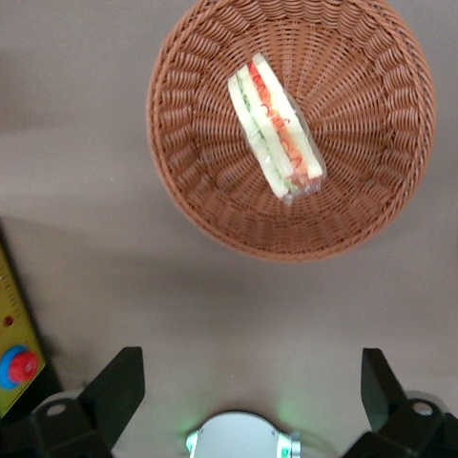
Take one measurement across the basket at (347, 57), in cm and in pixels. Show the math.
True size ≈ 29.0 cm
Edge pixels: (148, 130), (433, 130)
Size in pixels = 433 − 148 = 285 px
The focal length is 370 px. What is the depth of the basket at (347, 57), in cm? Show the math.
Depth = focal length × true size / size in pixels = 370 × 29.0 / 285 = 37.6 cm
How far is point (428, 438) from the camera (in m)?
0.091
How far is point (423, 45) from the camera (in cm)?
38.6
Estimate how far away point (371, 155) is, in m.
0.428
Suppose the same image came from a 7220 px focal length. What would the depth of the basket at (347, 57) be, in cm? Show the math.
Depth = focal length × true size / size in pixels = 7220 × 29.0 / 285 = 734.7 cm
